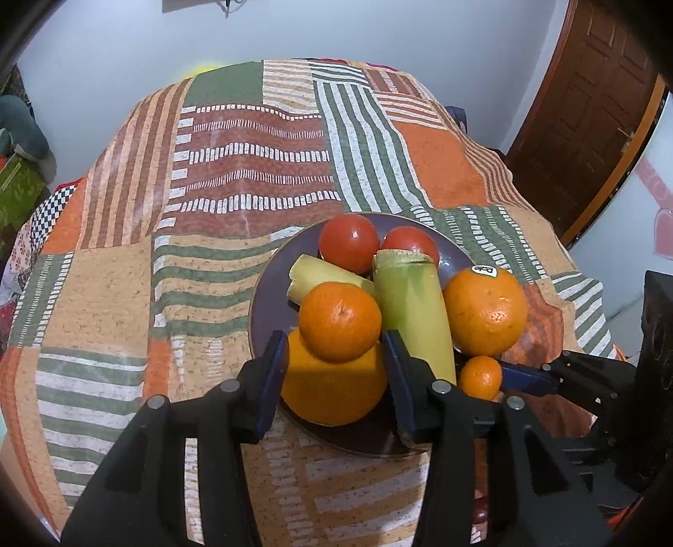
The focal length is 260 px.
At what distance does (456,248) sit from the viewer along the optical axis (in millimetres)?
215

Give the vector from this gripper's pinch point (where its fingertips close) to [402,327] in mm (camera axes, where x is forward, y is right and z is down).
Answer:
(-8, 32, -7)

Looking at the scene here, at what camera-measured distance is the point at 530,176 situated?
149.2 cm

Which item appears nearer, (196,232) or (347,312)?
(347,312)

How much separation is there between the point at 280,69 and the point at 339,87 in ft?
0.351

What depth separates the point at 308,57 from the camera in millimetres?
819

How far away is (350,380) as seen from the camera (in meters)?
0.116

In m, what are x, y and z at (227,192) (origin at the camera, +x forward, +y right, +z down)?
(0.239, -0.112, -0.081)

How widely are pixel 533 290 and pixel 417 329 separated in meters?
0.194

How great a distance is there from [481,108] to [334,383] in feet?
6.395

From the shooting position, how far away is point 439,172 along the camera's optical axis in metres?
0.306

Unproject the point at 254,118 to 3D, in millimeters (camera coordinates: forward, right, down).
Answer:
(268, -102, -190)

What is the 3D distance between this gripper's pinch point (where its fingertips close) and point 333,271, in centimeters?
5.2

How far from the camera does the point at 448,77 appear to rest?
41.74 inches

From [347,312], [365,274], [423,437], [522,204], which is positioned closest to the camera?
[423,437]

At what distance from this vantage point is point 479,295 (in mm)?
144

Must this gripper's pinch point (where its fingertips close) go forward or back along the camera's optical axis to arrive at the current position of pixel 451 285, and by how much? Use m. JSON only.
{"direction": "forward", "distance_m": 0.032}

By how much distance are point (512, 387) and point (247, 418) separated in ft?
0.538

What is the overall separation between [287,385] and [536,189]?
7.130 feet

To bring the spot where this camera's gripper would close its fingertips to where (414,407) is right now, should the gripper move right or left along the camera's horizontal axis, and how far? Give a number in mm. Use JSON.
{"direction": "right", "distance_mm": 24}

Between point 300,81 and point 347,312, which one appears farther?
point 300,81

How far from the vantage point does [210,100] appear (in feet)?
0.832

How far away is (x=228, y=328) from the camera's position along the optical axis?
17.1 cm

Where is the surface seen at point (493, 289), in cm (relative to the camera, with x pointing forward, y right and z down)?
(14.3, 9.9, 1.1)

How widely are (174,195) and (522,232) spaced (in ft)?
1.362

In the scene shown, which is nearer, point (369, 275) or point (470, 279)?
point (470, 279)

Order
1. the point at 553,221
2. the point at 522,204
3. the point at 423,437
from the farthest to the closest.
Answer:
1. the point at 553,221
2. the point at 522,204
3. the point at 423,437
